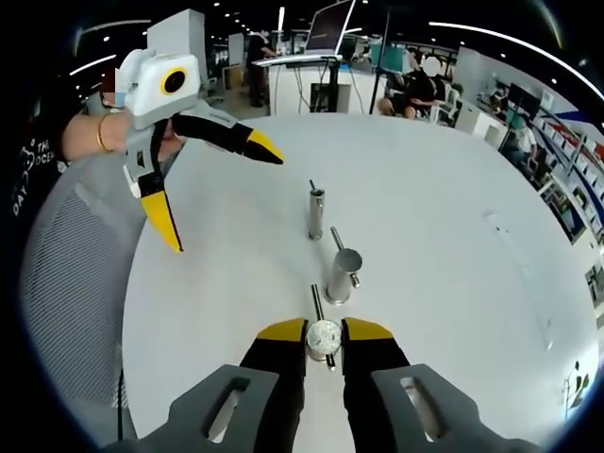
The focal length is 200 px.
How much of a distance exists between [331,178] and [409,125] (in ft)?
1.383

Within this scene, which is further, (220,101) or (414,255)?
(220,101)

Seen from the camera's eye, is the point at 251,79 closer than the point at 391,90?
No

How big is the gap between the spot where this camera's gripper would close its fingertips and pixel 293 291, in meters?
0.067

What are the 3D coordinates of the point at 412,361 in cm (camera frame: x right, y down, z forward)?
(9.3, 12.5, 14.2)

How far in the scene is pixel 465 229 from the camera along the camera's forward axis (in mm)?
251

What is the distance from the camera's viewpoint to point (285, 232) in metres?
0.233

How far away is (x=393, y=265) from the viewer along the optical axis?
0.688 ft

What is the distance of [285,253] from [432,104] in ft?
7.782

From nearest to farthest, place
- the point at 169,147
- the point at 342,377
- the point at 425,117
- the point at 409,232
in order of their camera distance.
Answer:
the point at 342,377
the point at 169,147
the point at 409,232
the point at 425,117

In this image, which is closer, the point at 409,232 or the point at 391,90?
the point at 409,232

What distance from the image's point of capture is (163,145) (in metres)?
0.166

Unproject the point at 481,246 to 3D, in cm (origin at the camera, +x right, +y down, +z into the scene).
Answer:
(26.1, 2.6, 23.1)

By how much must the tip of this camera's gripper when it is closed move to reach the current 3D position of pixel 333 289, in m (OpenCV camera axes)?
(0.012, -0.012, 0.038)

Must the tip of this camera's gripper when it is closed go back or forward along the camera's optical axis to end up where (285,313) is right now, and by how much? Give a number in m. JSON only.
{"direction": "forward", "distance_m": 0.047}

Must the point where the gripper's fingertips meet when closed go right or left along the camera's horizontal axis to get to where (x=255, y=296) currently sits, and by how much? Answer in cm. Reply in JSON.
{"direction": "left", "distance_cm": 6.1}

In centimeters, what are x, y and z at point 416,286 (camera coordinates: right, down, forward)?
(11.2, 6.2, 19.4)

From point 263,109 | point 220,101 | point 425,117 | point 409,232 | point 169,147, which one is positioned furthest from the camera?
point 220,101

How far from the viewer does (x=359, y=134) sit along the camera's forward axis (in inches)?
16.63

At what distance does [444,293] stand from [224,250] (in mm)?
259

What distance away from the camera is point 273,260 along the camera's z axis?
20.9cm

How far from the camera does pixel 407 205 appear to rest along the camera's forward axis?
0.274 meters

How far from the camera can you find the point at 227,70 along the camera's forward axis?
287.8 centimetres

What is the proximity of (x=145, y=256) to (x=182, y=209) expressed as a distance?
90 millimetres

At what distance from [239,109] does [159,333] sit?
329.1cm

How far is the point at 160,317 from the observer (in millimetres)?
152

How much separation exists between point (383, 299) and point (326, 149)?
0.290 meters
